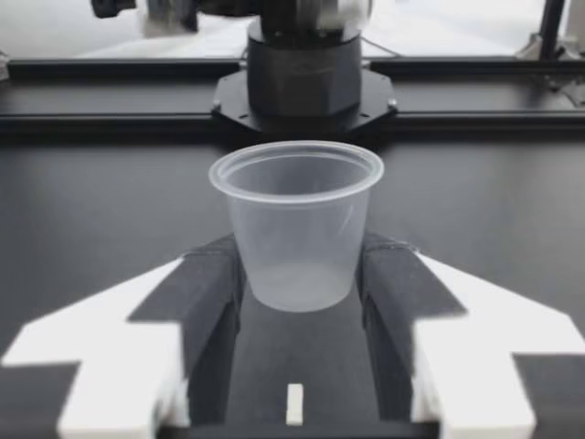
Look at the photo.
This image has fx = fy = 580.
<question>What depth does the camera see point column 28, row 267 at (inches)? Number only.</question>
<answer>17.5</answer>
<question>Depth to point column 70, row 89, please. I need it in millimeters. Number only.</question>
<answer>733</answer>
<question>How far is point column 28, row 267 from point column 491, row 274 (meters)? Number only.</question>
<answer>0.347</answer>
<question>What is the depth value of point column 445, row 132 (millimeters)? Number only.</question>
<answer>617</answer>
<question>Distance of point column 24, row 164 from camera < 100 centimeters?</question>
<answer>Yes</answer>
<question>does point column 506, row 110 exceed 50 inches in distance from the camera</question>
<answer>No</answer>
